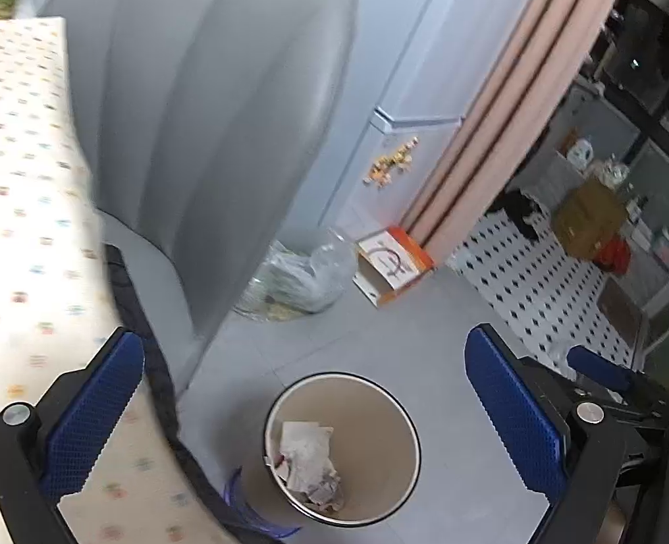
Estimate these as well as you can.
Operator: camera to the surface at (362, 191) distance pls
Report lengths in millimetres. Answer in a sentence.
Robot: I'd say 1095 mm.
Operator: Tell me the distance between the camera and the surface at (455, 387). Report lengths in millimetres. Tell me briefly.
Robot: About 1244 mm.
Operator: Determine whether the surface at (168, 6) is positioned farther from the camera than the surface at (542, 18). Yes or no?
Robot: no
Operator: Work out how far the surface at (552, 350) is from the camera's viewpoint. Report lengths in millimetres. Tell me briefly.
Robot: 1573 mm from the camera.
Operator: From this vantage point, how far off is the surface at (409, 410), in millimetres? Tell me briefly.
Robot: Estimated at 1122 mm.
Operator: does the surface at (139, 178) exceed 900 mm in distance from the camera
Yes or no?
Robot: no
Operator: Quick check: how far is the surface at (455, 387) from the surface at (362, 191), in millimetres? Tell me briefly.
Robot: 693 mm or so.
